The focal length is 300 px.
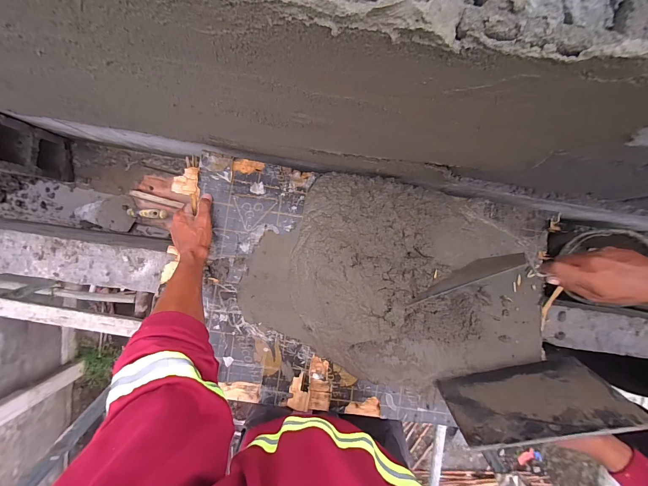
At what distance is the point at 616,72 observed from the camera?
0.808 ft

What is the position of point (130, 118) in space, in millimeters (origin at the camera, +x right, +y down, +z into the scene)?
(-357, -230, 548)

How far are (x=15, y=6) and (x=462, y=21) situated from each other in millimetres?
406

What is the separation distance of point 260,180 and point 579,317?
0.776m

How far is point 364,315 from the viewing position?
0.591m

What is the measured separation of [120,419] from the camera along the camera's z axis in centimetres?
26.4

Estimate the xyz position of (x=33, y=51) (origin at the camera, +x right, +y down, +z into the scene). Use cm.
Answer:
(-33.9, -22.3, 34.6)

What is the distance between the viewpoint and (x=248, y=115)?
44.9cm

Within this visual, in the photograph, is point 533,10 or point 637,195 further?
point 637,195

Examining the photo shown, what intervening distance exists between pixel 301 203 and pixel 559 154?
44.4cm

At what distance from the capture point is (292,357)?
0.619 m

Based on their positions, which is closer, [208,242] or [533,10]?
[533,10]

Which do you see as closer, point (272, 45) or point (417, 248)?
point (272, 45)

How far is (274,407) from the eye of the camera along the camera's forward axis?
609 millimetres

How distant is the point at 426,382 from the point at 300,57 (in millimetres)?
636

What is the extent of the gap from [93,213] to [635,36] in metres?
1.145

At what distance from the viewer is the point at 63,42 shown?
327mm

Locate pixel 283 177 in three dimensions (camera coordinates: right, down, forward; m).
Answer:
(-0.087, -0.140, 0.640)

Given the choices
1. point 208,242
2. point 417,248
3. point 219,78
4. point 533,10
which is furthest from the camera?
point 417,248

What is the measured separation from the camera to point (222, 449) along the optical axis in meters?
0.284

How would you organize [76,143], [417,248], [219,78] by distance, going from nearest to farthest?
[219,78]
[417,248]
[76,143]

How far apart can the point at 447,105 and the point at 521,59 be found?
3.58 inches

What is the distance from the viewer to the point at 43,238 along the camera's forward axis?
1.991 ft
